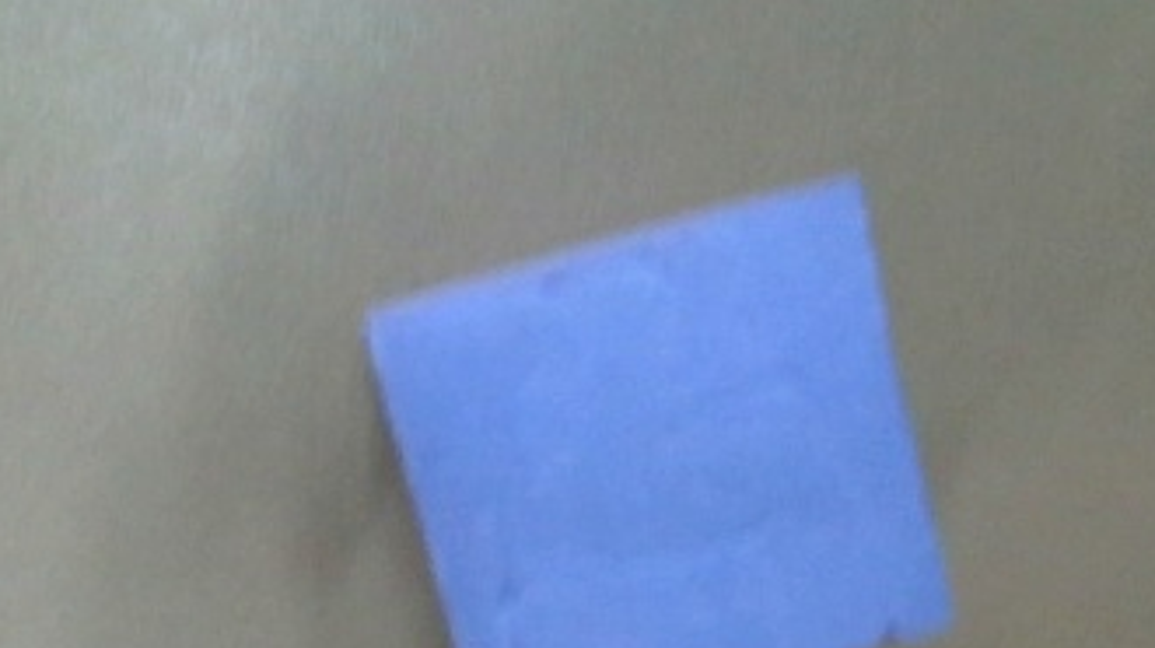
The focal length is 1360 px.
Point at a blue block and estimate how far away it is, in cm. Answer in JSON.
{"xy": [652, 439], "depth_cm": 16.5}
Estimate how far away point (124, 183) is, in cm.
20.9
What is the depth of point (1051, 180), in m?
0.226
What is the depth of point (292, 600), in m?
0.220
